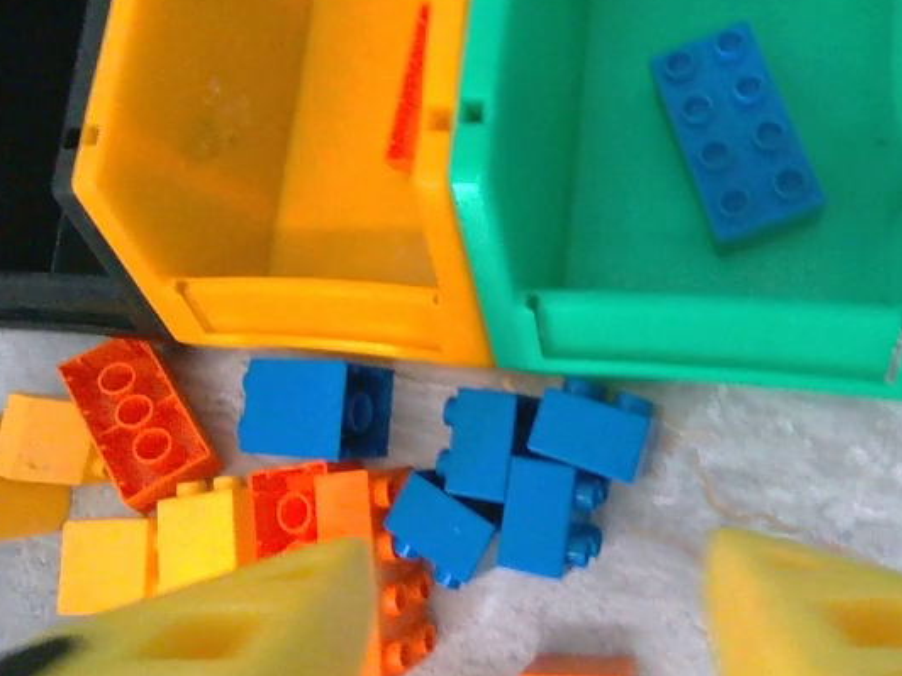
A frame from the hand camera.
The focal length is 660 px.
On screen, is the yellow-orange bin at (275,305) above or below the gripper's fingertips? above
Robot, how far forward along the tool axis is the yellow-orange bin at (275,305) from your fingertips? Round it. 0.12 metres
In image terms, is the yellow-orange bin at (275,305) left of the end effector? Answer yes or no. yes
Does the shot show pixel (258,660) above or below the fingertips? below
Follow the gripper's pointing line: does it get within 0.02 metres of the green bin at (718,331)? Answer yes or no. no
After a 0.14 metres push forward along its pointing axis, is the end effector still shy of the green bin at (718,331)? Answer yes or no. no
